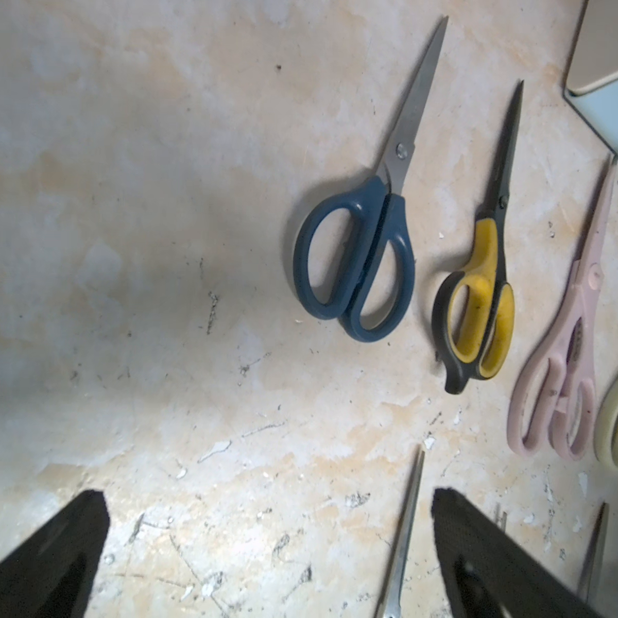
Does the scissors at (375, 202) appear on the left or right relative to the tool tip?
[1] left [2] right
[2]
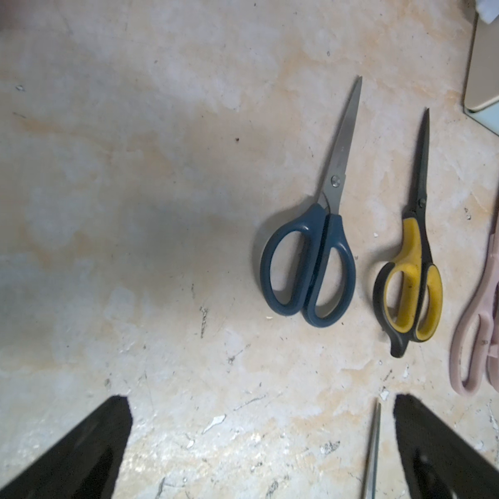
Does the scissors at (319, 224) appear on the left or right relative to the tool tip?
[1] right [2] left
[1]
